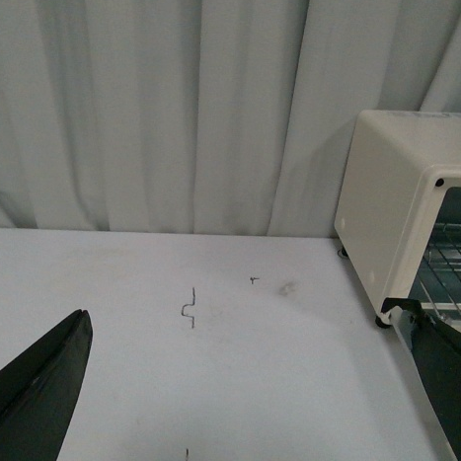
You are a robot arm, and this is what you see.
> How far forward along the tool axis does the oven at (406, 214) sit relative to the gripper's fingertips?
roughly 25.1 cm
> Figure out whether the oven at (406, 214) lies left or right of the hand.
right
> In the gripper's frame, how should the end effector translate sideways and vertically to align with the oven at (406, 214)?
right: 17.9 cm and down: 10.4 cm
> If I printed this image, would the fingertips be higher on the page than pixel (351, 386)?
yes
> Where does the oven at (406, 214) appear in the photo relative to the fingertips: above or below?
above
